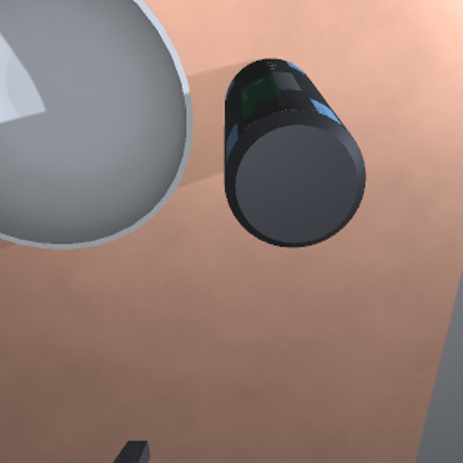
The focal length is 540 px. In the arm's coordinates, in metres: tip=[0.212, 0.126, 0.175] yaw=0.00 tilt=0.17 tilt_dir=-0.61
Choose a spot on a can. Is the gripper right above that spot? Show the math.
Can: pixel (287, 157)
Where the gripper would land: (278, 154)
Error right in the image: about -0.006 m
Error up in the image: about 0.039 m
Image right, in the arm's axes = (cos(yaw), sin(yaw)) = (cos(0.00), sin(0.00)) = (1.000, 0.000)
Image up, in the arm's axes = (-sin(yaw), cos(yaw)) = (0.000, 1.000)
Move = error right * image right + error up * image up = -0.006 * (1.000, 0.000) + 0.039 * (0.000, 1.000) = (-0.006, 0.039) m
Goal = tip + move = (0.212, 0.126) + (-0.006, 0.039) = (0.206, 0.165) m
Distance to move = sqrt((-0.006)^2 + 0.039^2) = 0.039 m
Lined up (within 0.02 m)? 0.039 >= 0.02, so no
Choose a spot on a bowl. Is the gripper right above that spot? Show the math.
Bowl: pixel (36, 89)
Where the gripper would land: (278, 154)
Error right in the image: about -0.127 m
Error up in the image: about 0.041 m
Image right, in the arm's axes = (cos(yaw), sin(yaw)) = (cos(0.00), sin(0.00)) = (1.000, 0.000)
Image up, in the arm's axes = (-sin(yaw), cos(yaw)) = (0.000, 1.000)
Move = error right * image right + error up * image up = -0.127 * (1.000, 0.000) + 0.041 * (0.000, 1.000) = (-0.127, 0.041) m
Goal = tip + move = (0.212, 0.126) + (-0.127, 0.041) = (0.085, 0.167) m
Distance to move = sqrt((-0.127)^2 + 0.041^2) = 0.133 m
Lined up (within 0.02 m)? 0.133 >= 0.02, so no
